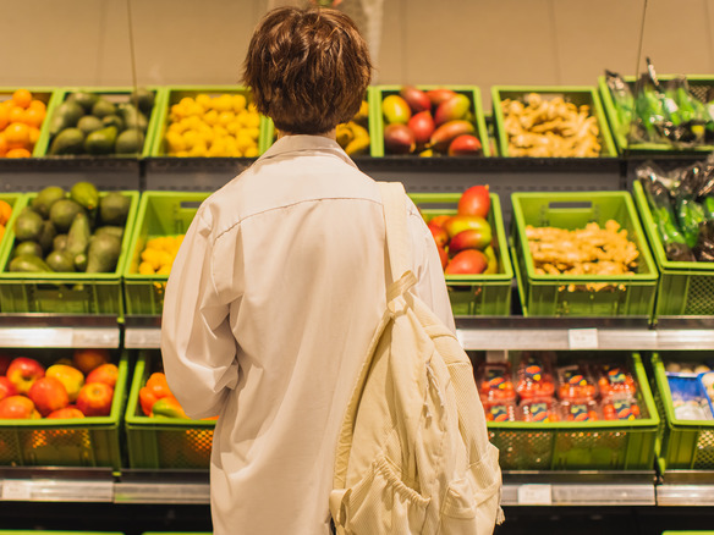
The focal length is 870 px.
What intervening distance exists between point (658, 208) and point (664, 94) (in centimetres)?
51

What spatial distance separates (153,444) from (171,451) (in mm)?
64

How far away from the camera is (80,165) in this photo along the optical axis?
9.60 ft

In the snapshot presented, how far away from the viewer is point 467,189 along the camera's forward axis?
290cm

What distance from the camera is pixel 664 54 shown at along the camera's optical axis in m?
3.28

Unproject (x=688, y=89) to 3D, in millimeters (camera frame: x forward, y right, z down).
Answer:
(3208, 1198, -643)

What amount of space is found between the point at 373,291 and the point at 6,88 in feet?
7.15

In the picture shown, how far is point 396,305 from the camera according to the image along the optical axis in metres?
1.62

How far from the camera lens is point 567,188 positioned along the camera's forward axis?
3008 millimetres

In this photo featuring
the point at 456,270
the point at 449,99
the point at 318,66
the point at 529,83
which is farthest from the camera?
the point at 529,83

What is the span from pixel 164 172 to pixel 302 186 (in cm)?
141

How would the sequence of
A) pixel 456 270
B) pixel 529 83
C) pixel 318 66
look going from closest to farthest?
pixel 318 66, pixel 456 270, pixel 529 83

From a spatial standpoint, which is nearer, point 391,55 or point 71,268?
point 71,268

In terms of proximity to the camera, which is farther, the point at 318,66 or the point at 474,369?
the point at 474,369

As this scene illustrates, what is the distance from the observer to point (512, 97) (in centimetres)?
329

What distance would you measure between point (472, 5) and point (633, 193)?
194 centimetres

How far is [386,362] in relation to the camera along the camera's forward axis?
1636 mm

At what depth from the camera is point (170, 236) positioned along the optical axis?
292 cm

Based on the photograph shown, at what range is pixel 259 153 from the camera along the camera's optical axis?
116 inches

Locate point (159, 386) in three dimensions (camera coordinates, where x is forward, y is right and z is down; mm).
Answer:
(2666, -613, 370)

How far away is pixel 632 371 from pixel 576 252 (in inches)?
16.9

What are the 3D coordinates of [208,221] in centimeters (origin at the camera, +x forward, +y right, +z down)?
(168, -29, -9)
